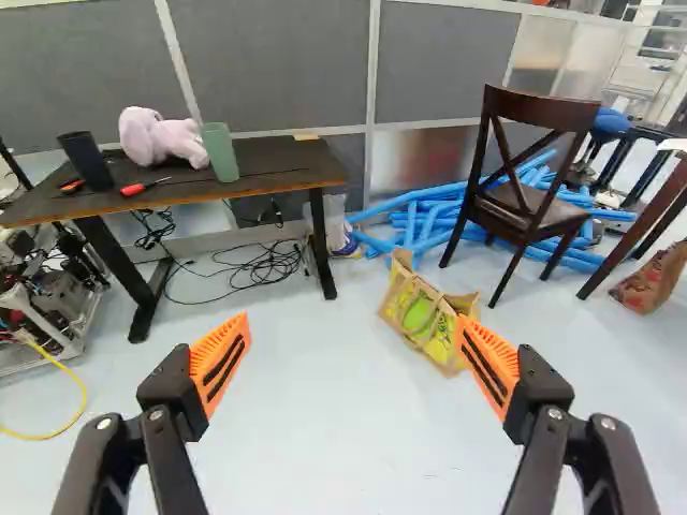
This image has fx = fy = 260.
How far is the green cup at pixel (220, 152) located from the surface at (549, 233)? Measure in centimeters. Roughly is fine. 136 cm
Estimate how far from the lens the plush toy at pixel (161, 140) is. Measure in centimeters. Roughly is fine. 92 cm
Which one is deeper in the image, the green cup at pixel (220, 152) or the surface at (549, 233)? the surface at (549, 233)
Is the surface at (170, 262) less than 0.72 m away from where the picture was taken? no
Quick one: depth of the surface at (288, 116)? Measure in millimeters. 1312 mm
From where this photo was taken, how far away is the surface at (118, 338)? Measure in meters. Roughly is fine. 1.14 m
